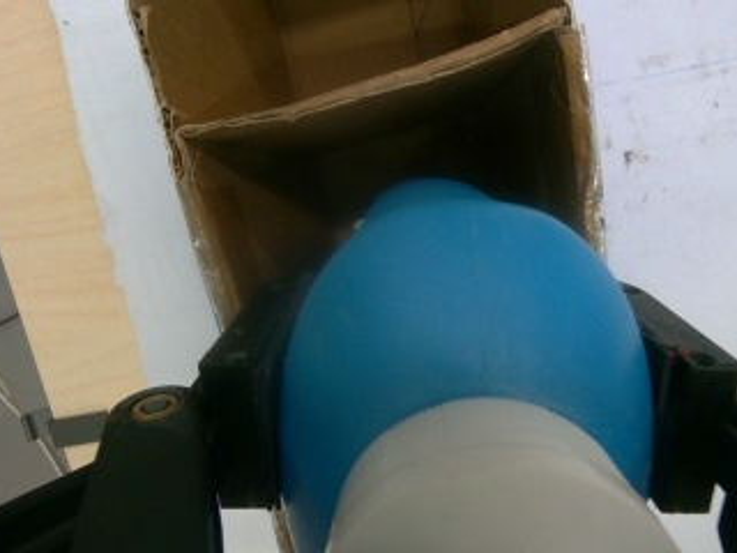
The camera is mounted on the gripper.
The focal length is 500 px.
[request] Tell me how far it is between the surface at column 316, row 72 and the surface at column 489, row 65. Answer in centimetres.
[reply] 17.1 cm
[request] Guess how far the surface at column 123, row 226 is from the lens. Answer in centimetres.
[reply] 30.8 cm
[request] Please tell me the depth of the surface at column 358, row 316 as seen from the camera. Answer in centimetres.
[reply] 7.5 cm
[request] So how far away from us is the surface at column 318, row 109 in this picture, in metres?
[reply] 0.119 m
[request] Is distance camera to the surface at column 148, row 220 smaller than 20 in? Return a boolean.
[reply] true
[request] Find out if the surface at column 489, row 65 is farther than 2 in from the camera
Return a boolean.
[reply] true
